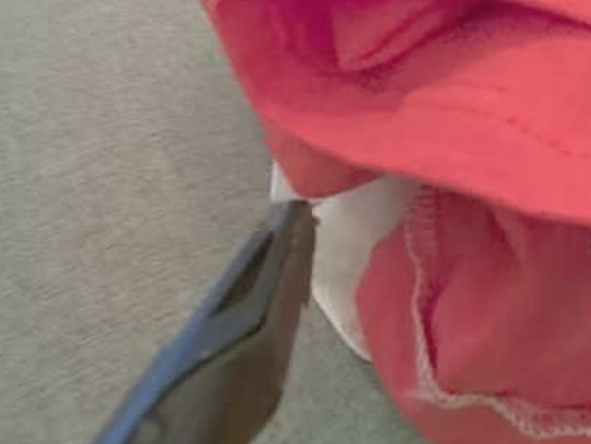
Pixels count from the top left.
Between the spot at pixel column 332, row 324 and the seat located at column 5, row 161, which is further from where the shot was taken?
Answer:
the seat located at column 5, row 161
what depth is the spot at pixel column 468, row 437 at
Answer:
15.1 centimeters
Between the spot at pixel column 103, row 89 and the seat located at column 5, row 161, how far is it?
Answer:
3.8 centimeters
Does the gap between the lens and the spot at pixel column 2, row 108 exceed 10 centimeters?
Answer:
yep
Is the spot at pixel column 105, row 317 nearer than 40 centimeters to the camera or not?
Answer:
yep
distance the spot at pixel column 332, row 324 and the spot at pixel column 251, row 132
Answer:
7.4 centimeters
